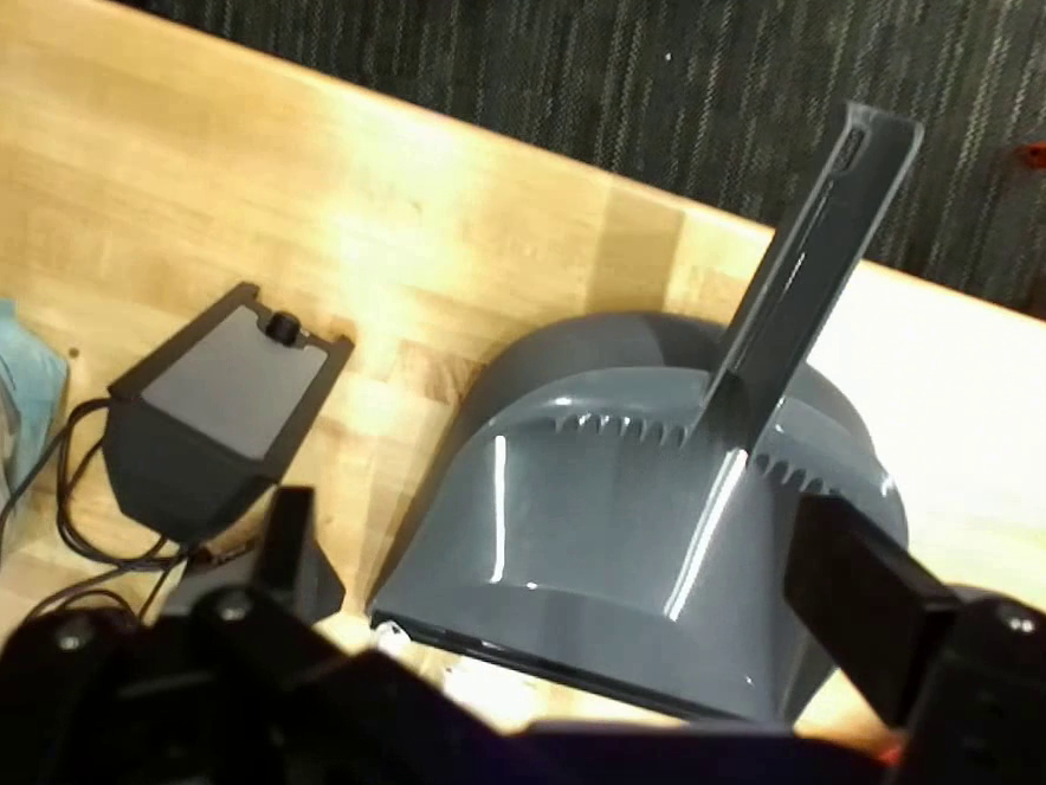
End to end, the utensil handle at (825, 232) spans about 133 mm.
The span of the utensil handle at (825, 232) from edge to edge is 32 mm.
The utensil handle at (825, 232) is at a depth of 329 mm.
